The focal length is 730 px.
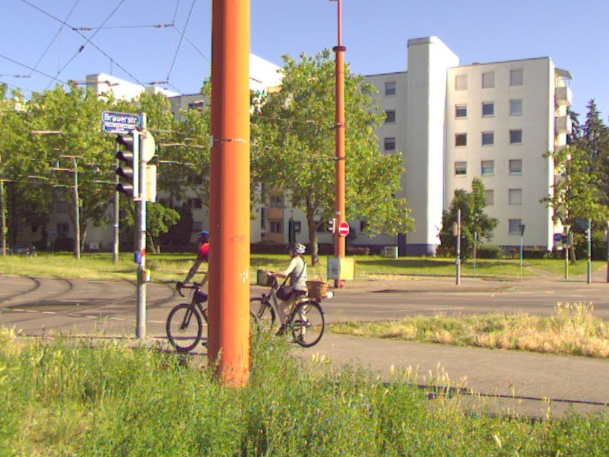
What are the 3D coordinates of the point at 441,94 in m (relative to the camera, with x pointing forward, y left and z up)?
(74.79, -13.74, 12.94)

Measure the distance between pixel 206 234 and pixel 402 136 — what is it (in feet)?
231

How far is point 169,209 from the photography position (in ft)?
249

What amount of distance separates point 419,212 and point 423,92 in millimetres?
11178

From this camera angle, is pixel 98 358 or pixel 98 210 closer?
pixel 98 358

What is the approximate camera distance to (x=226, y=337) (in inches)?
297

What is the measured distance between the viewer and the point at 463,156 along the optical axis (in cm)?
7383

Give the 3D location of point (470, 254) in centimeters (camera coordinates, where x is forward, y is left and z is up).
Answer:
(6263, -1397, -214)

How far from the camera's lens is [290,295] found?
1212cm

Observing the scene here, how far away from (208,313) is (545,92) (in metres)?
68.9

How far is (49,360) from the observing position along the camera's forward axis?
25.2ft

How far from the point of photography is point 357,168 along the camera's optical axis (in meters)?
55.7

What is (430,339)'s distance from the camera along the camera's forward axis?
1203 cm

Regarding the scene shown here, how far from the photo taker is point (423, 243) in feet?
233

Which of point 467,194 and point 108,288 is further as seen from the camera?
point 467,194

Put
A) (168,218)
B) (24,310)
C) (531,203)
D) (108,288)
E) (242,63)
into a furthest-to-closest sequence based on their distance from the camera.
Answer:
(168,218) → (531,203) → (108,288) → (24,310) → (242,63)

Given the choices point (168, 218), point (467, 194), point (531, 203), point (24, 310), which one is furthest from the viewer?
point (168, 218)

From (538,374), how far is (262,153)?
149 ft

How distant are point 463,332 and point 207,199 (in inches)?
254

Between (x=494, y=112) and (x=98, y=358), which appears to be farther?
(x=494, y=112)

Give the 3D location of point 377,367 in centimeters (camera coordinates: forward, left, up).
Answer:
(919, -90, -167)

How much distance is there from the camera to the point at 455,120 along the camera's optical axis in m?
74.3

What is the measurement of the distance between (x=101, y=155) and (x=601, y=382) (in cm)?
5377
